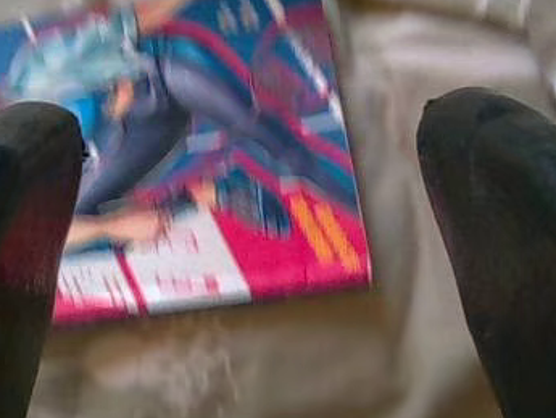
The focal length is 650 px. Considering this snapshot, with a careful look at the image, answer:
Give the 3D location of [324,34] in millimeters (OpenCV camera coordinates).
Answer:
(21, -80, 291)

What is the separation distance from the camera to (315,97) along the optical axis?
0.926ft

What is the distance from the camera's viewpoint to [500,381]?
84 mm

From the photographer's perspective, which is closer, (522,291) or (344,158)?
(522,291)

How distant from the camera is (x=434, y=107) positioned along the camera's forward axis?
0.10m

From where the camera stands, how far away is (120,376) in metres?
0.27

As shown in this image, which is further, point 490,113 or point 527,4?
point 527,4

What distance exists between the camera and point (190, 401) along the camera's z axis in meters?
0.27

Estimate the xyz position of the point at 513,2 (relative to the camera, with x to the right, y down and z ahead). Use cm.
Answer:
(10.8, -9.5, 29.7)

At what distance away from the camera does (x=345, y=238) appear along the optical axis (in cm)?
27.0

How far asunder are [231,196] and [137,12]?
0.10 meters

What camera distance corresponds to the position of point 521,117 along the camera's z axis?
8.3 cm

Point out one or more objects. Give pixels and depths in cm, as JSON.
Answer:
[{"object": "book", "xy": [141, 168], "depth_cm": 27.7}]

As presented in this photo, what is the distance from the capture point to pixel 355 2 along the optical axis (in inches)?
12.04

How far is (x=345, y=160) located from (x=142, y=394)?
132mm

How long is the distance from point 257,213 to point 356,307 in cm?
5.7

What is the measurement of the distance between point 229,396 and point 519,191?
221 millimetres
